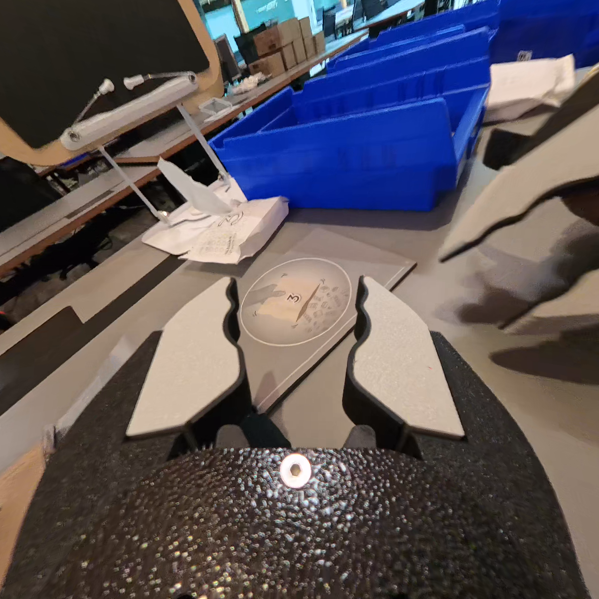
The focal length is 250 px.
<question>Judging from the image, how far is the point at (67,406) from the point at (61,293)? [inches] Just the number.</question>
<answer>10.2</answer>
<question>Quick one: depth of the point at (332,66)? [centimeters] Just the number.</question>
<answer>57.1</answer>
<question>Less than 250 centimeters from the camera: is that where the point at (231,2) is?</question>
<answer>No</answer>
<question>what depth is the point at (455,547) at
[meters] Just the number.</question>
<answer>0.040</answer>
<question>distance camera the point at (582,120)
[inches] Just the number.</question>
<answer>4.4</answer>
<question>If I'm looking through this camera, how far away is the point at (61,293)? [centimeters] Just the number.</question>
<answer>40.4</answer>
